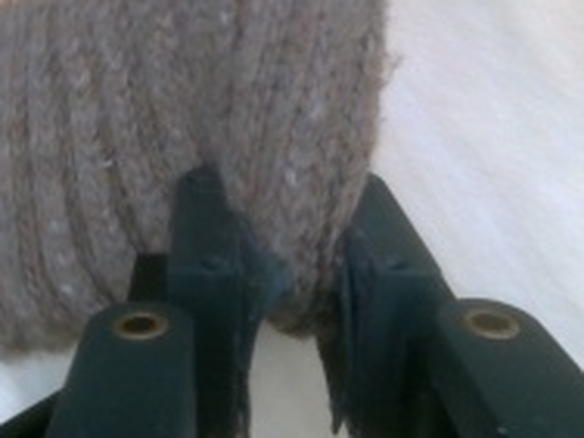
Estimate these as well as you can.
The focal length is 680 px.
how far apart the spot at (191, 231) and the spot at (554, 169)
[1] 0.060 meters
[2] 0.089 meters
2
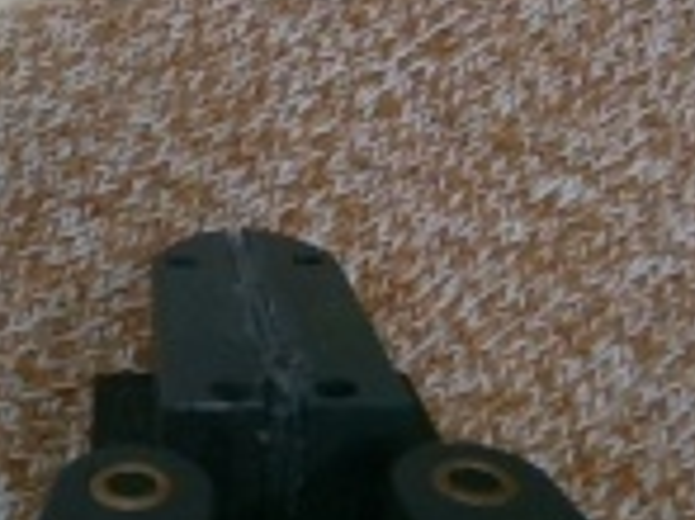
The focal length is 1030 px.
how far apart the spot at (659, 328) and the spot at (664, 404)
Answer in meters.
0.009 meters
